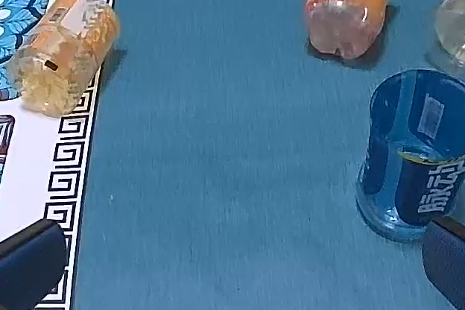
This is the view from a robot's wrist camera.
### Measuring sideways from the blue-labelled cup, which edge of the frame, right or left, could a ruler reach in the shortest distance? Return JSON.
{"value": "right"}

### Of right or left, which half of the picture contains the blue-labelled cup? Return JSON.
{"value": "right"}

